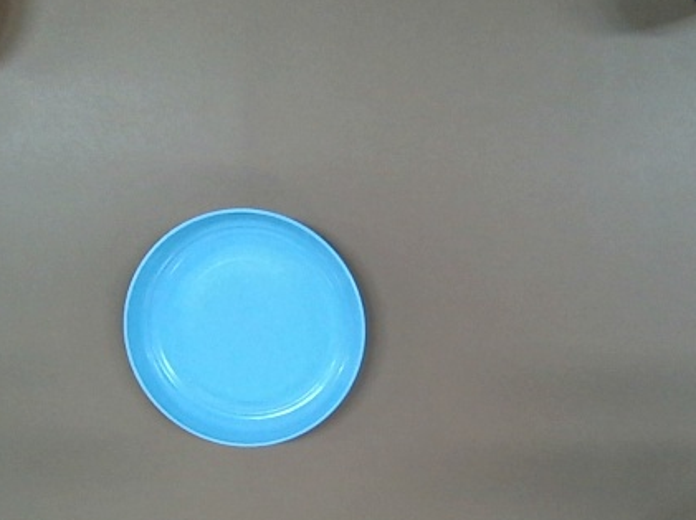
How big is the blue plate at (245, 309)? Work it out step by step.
Real size ≈ 20.1 cm
Opposite edges: (124, 327), (364, 327)
Size in the image = 364 - 124 = 240 px
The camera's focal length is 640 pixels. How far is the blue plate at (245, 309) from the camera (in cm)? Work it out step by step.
Distance = focal length · real size / size in the image = 640 · 20.1 / 240 = 53.6 cm
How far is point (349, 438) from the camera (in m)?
0.570
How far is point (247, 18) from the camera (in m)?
0.508
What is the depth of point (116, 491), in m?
0.587
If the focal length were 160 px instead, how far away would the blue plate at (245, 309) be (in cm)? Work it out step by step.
Distance = focal length · real size / size in the image = 160 · 20.1 / 240 = 13.4 cm
